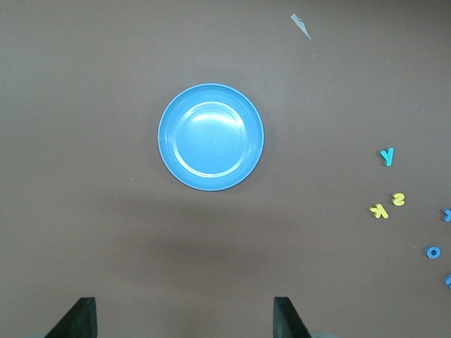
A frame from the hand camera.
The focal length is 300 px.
Question: Would you mind estimating how wide the blue plate at <210, 135> is? (in millimetres) Leave out the unit.
Answer: 196

Question: From the camera, how far is the blue plate at <210, 135>? (in millimetres) Leave out the unit.
Answer: 572

